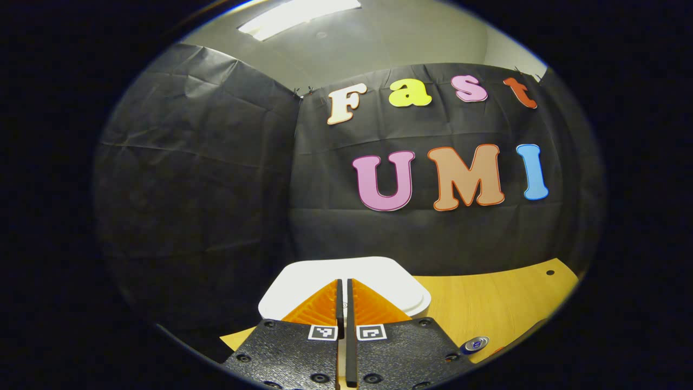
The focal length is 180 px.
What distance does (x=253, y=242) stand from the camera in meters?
0.678

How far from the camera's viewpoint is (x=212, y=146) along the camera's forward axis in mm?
485

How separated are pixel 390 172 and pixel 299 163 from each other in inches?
22.47

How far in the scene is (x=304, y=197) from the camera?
39.31 inches

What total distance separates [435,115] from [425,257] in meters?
0.769

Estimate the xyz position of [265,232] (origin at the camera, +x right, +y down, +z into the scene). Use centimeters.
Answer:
(-40.0, 19.9, 75.9)

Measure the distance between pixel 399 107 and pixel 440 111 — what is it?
216 millimetres

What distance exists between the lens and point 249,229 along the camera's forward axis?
26.38 inches

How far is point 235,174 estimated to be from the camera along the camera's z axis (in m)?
0.611

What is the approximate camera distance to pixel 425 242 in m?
0.696

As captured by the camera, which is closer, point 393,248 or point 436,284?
point 436,284

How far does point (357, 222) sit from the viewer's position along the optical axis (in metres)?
0.857

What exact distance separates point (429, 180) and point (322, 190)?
56.0 cm

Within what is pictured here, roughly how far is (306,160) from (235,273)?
0.806 m

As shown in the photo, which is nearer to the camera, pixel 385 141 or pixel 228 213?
pixel 228 213

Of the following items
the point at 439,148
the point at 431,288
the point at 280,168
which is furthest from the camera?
the point at 280,168

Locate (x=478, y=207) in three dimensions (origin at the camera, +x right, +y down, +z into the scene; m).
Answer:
(0.561, 0.054, 0.573)

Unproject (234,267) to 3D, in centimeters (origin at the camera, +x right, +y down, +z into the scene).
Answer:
(-46.7, 33.6, 54.8)

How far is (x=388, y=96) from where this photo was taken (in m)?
0.774

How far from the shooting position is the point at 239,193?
0.628m

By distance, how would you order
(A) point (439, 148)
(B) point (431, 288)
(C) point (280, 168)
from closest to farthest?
1. (B) point (431, 288)
2. (A) point (439, 148)
3. (C) point (280, 168)

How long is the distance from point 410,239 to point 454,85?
935 mm

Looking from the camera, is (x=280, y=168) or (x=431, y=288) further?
(x=280, y=168)
